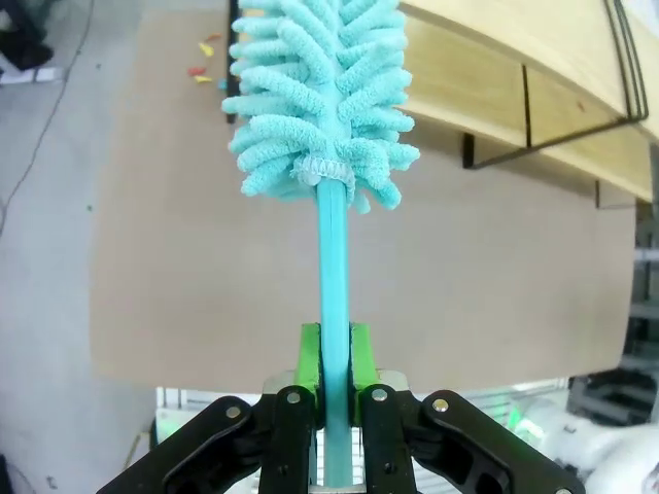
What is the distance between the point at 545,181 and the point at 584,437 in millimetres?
604

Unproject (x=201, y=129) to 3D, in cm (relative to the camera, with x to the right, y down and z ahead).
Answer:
(-20.0, -19.8, 49.9)

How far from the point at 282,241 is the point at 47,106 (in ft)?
4.517

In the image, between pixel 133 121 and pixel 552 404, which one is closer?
pixel 133 121

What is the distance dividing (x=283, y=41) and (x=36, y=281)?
1.522 metres

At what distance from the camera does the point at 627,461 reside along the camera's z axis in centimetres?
53.3

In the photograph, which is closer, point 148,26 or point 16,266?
point 148,26

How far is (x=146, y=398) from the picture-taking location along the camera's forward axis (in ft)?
4.070

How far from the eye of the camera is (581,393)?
1744 mm

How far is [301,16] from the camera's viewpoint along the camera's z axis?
115 millimetres

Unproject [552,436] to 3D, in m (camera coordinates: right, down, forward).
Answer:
(0.533, 0.429, 0.745)

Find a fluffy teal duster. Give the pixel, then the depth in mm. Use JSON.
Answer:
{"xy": [314, 98], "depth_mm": 116}

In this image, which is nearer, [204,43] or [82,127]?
[204,43]

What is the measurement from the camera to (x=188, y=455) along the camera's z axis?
0.257 feet

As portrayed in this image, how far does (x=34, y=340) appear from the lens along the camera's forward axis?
1.102 metres

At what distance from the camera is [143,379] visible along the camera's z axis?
1.597ft

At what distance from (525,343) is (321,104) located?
0.718m

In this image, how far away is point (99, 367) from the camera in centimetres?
46.5
